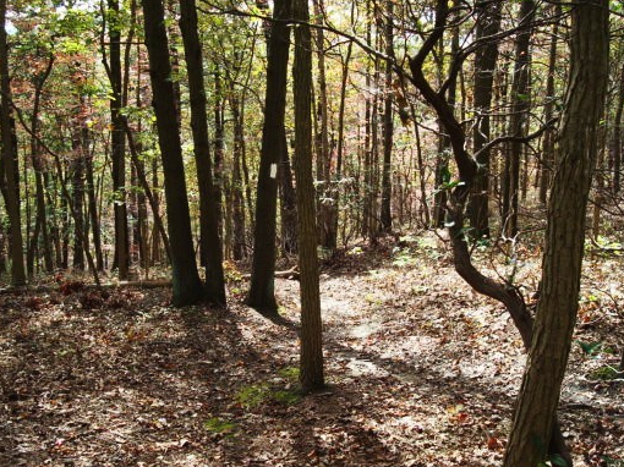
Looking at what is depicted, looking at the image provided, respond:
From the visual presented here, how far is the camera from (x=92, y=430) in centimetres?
622

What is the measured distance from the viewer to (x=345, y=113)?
21.9 meters

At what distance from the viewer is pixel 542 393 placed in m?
2.98

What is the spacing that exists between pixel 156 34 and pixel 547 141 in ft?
33.3

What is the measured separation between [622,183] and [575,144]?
3.26m

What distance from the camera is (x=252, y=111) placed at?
20.7 meters

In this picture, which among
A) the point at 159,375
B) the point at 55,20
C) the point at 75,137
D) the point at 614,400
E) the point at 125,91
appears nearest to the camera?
the point at 614,400

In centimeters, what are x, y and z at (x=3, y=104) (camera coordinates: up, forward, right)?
(302, 1252, -724)

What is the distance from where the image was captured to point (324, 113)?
15900mm

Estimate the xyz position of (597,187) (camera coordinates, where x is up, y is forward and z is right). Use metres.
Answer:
(0.34, 4.20, 2.14)

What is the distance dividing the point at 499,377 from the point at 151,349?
5399mm

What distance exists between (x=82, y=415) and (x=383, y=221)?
13.8 meters

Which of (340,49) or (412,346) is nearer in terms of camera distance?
(412,346)

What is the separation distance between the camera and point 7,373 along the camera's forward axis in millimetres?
7502

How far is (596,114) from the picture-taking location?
2819 mm

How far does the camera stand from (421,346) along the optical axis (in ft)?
27.7

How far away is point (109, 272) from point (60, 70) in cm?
677

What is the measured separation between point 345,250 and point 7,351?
11.0 m

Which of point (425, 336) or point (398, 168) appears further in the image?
point (398, 168)

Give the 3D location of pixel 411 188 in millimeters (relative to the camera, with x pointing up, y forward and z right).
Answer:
(2084, 25889, 4659)

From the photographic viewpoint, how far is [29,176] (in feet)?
86.4

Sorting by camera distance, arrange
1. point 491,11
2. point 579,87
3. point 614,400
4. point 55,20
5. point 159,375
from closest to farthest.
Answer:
1. point 579,87
2. point 491,11
3. point 614,400
4. point 159,375
5. point 55,20

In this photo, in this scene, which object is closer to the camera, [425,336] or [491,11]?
[491,11]
